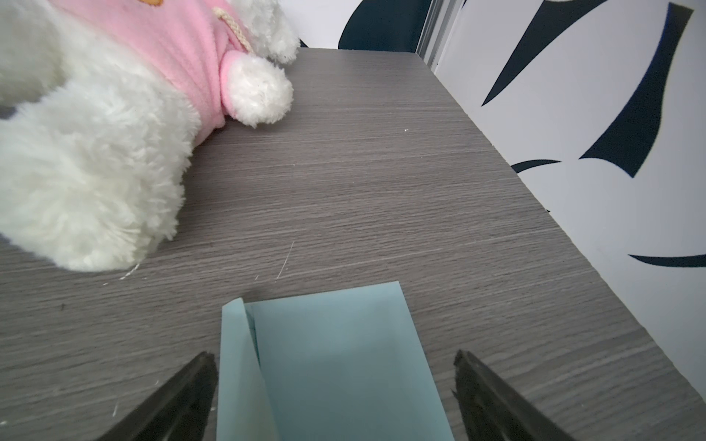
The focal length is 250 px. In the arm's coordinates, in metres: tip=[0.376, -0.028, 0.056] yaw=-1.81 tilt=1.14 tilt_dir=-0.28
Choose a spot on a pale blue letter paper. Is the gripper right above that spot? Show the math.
Pale blue letter paper: pixel (343, 381)
Where the gripper would land: (334, 381)
Gap right in the picture ~ 0.005 m
Gap up in the picture ~ -0.001 m
Picture right, in the arm's axes = (cos(yaw), sin(yaw)) = (cos(-1.81), sin(-1.81)) = (-0.237, -0.972)
Picture up, in the arm's axes = (-sin(yaw), cos(yaw)) = (0.972, -0.237)
Move = gap right * picture right + gap up * picture up = 0.005 * (-0.237, -0.972) + (-0.001) * (0.972, -0.237) = (-0.002, -0.005) m
New position = tip + move = (0.376, -0.028) + (-0.002, -0.005) = (0.374, -0.033) m
Length of the move = sqrt((-0.002)**2 + (-0.005)**2) = 0.005 m
Lined up (within 0.02 m)? 0.005 < 0.02, so yes
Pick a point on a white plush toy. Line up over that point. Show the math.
White plush toy: pixel (88, 171)
Where the gripper would land: (334, 381)
Gap right in the picture ~ -0.105 m
Gap up in the picture ~ 0.057 m
Picture right, in the arm's axes = (cos(yaw), sin(yaw)) = (cos(-1.81), sin(-1.81)) = (-0.237, -0.972)
Picture up, in the arm's axes = (-sin(yaw), cos(yaw)) = (0.972, -0.237)
Move = gap right * picture right + gap up * picture up = -0.105 * (-0.237, -0.972) + 0.057 * (0.972, -0.237) = (0.080, 0.089) m
New position = tip + move = (0.376, -0.028) + (0.080, 0.089) = (0.456, 0.061) m
Length of the move = sqrt(0.080**2 + 0.089**2) = 0.120 m
Lined up before the move (within 0.02 m)? 0.120 >= 0.02, so no
